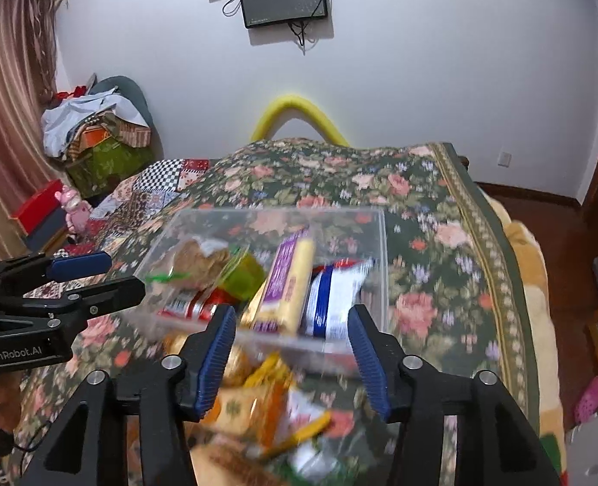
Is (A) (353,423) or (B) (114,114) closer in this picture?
(A) (353,423)

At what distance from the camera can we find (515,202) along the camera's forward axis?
1270 mm

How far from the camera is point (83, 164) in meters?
1.117

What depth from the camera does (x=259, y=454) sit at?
0.512 ft

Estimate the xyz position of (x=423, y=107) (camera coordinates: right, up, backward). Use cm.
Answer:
(64.1, 69.3, -113.0)

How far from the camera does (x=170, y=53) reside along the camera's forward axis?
109.1 centimetres

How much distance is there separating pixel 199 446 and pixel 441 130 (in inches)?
60.51

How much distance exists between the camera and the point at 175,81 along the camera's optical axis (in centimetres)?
120.9

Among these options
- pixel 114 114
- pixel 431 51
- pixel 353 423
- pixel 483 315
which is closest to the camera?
pixel 353 423

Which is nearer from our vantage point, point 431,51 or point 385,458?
point 385,458

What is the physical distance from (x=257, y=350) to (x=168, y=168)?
0.892 meters

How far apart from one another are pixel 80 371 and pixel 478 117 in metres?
1.732

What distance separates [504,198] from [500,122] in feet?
1.615

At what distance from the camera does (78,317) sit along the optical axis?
3.85 inches

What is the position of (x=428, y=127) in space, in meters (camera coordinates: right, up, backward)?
(0.690, 0.609, -1.201)

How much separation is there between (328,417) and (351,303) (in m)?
0.098

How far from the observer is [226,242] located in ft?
1.162

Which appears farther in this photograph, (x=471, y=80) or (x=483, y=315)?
(x=471, y=80)

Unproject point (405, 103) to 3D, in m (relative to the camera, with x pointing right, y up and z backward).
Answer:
(0.543, 0.704, -1.143)

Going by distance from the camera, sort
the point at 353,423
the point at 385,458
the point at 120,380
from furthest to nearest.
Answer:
1. the point at 353,423
2. the point at 385,458
3. the point at 120,380

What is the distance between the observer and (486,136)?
1.132m

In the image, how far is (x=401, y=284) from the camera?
0.286 meters

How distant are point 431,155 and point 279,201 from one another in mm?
349
